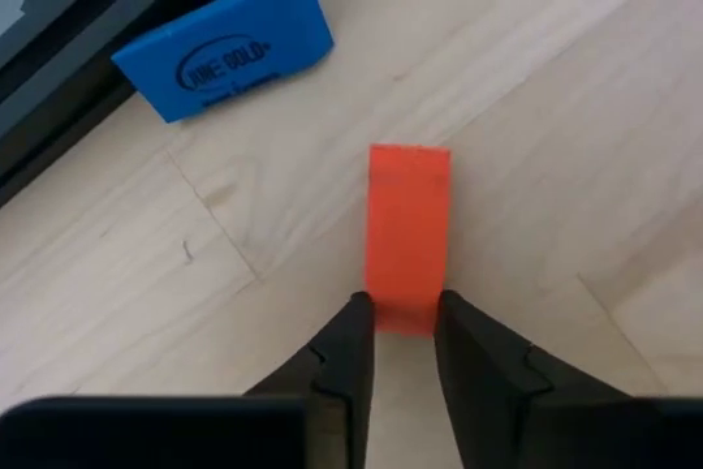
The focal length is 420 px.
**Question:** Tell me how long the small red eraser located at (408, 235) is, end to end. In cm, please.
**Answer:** around 4.2 cm

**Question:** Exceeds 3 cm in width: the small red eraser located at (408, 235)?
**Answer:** nope

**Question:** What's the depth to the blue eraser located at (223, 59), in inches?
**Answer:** It's 3.8 in away.

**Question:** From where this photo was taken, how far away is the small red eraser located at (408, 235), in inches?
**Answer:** I'd say 3.6 in.

